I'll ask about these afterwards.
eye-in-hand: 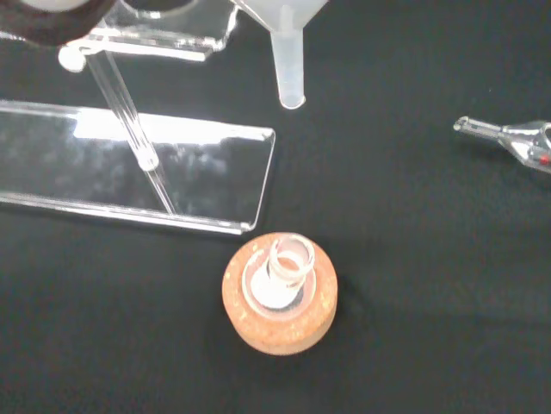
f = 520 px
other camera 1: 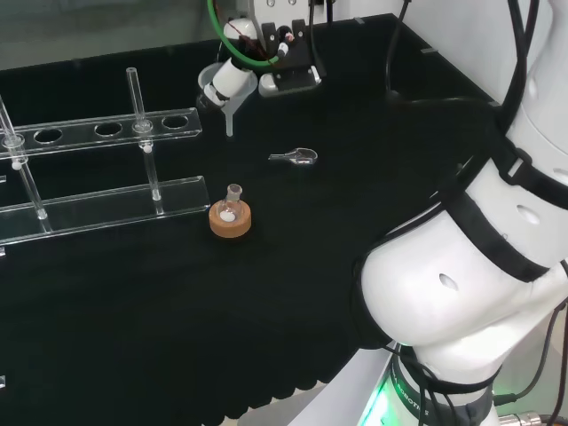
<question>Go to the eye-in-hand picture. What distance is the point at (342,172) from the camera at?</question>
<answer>16.9 in</answer>
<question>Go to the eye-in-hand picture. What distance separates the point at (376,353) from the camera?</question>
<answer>14.1 in</answer>
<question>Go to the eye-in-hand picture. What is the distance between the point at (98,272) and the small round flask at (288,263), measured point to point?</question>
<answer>6.5 in</answer>
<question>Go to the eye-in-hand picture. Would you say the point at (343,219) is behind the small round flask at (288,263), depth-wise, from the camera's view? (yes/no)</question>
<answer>yes</answer>
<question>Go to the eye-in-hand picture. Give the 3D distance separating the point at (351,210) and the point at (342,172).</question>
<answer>1.4 in</answer>
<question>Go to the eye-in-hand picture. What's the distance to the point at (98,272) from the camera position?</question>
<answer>15.7 in</answer>
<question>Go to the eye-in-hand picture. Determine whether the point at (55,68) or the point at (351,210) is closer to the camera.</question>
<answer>the point at (351,210)</answer>
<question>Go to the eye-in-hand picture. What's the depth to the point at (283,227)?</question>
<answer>16.1 in</answer>
